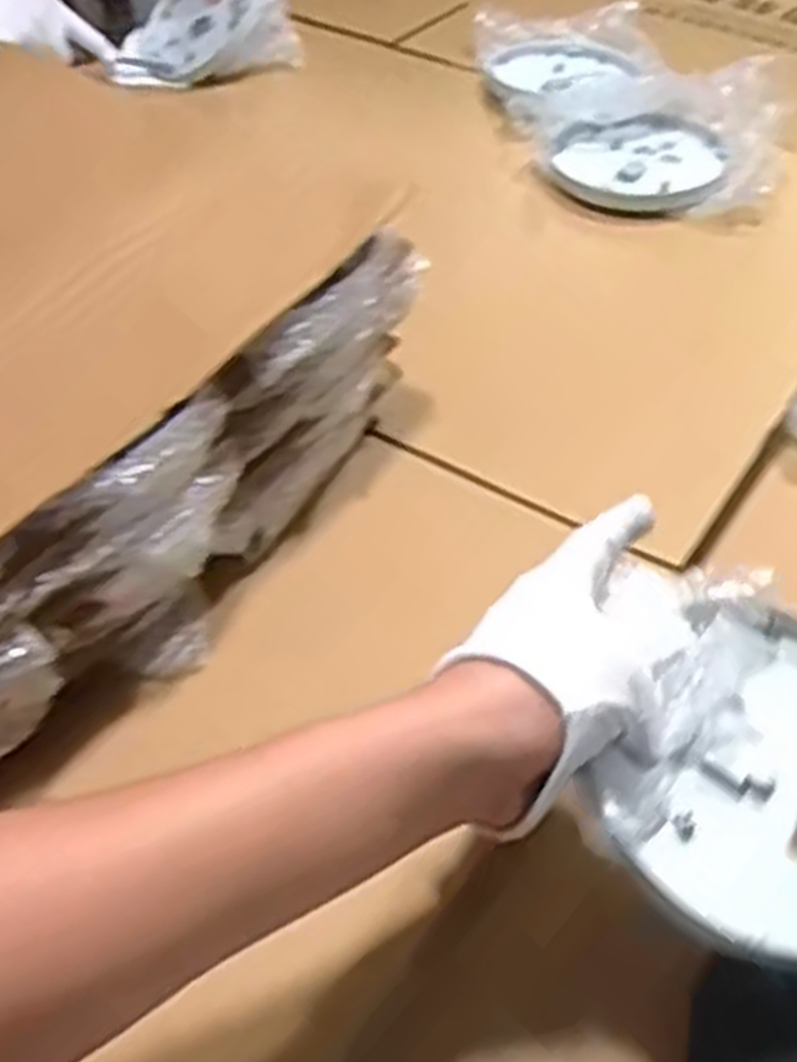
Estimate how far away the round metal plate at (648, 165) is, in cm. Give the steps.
Edge pixels: (543, 165), (728, 165)
Actual size: about 15.1 cm
Size in pixels = 728 - 543 = 185 px
Focal length: about 1110 px
Distance = focal length * actual size / size in pixels = 1110 * 15.1 / 185 = 90.6 cm
